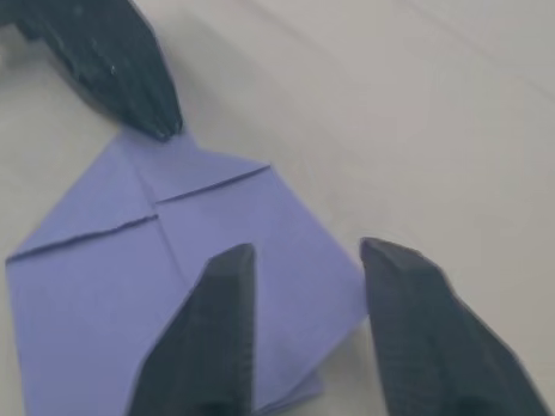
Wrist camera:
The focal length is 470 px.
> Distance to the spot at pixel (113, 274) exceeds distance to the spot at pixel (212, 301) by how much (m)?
0.066 m
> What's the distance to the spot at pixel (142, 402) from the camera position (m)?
0.061 m
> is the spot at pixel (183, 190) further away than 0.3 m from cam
No
